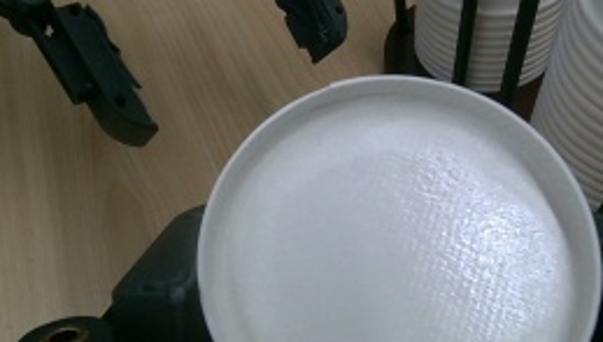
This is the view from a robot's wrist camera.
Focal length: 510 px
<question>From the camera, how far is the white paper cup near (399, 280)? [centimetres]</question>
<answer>7.3 centimetres.</answer>
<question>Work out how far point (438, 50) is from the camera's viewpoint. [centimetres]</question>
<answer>26.1 centimetres.</answer>
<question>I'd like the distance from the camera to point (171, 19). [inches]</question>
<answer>14.3 inches.</answer>
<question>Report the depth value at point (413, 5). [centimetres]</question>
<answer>31.0 centimetres.</answer>
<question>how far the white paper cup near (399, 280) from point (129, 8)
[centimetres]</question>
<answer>36.1 centimetres.</answer>
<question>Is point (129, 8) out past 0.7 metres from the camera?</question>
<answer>No.</answer>
